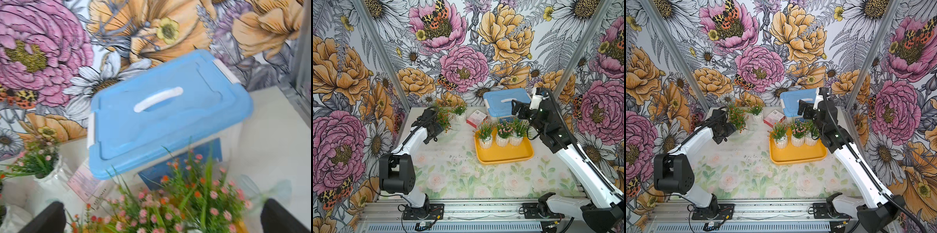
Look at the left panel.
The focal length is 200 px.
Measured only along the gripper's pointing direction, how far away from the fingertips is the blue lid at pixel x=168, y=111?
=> 27.4 centimeters
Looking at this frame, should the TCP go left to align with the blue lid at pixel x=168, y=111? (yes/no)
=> No
